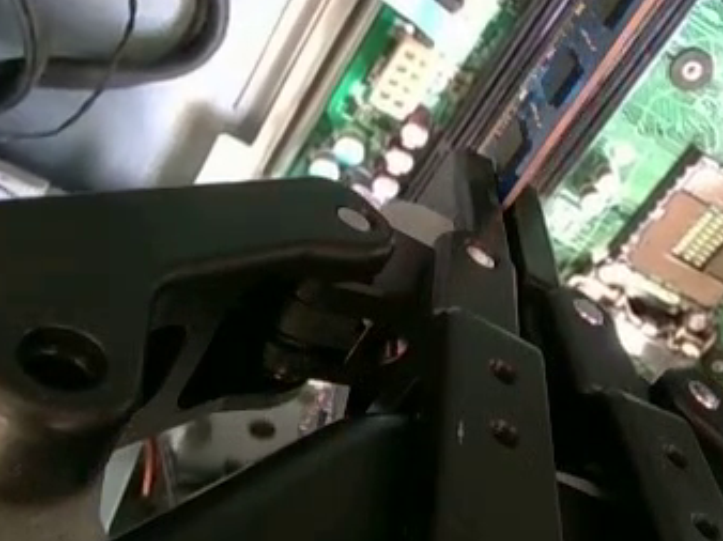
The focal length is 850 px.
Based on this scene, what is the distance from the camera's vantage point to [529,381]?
0.093 metres

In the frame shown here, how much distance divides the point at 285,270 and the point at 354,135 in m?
0.137

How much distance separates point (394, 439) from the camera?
0.282 feet

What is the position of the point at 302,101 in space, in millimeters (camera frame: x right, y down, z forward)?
(-16, -49, 244)

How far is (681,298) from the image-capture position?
257mm

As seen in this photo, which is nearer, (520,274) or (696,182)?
(520,274)

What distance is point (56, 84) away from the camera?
0.235 meters

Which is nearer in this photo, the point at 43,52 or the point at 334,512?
the point at 334,512

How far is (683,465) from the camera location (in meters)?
0.090

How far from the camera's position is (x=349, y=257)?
0.106 m

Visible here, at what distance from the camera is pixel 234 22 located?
9.37 inches

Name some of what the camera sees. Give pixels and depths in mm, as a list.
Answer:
- ram [619,3]: 201 mm

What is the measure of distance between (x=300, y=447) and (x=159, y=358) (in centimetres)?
2.2

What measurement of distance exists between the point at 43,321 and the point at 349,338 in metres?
0.046

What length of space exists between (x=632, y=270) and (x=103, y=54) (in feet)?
0.550

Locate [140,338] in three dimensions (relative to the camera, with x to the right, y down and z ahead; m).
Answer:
(-0.019, 0.006, 0.077)

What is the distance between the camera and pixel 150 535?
6.7 cm

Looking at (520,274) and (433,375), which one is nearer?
(433,375)
